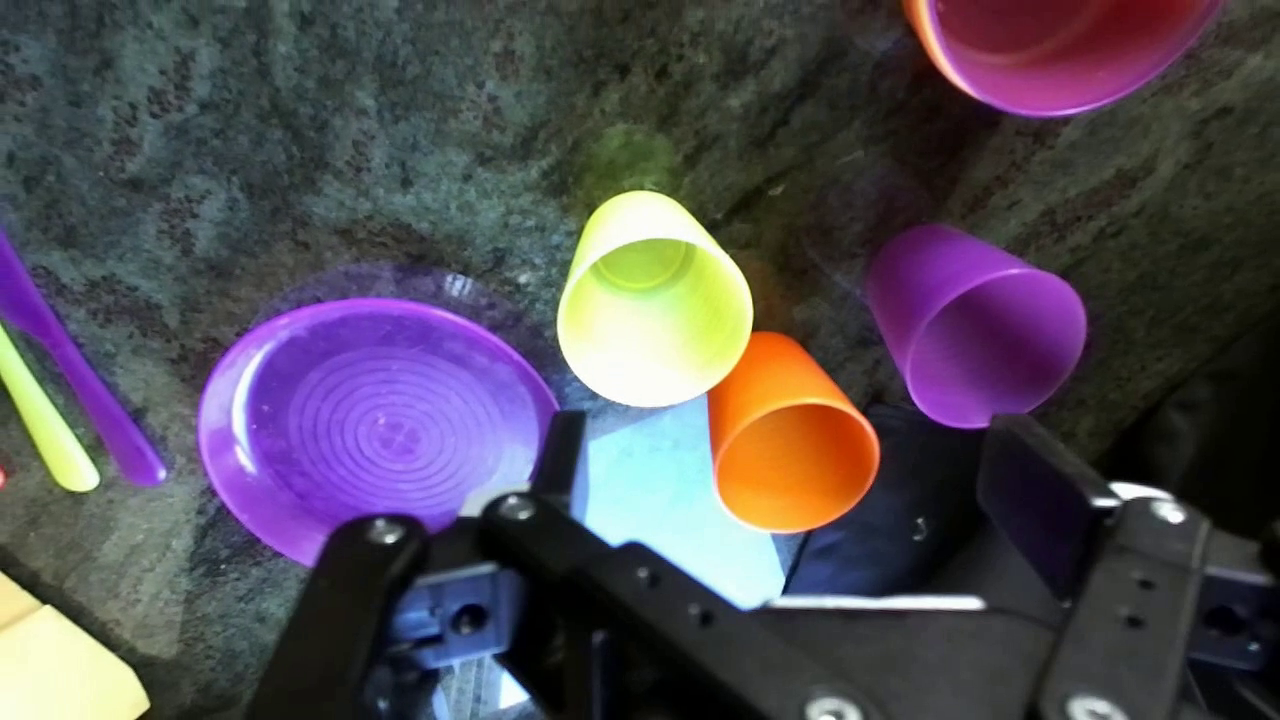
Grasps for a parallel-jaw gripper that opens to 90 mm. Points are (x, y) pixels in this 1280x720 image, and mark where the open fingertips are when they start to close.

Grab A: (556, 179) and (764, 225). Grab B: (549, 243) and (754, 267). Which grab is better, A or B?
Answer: B

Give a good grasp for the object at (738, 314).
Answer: [[546, 319], [754, 272]]

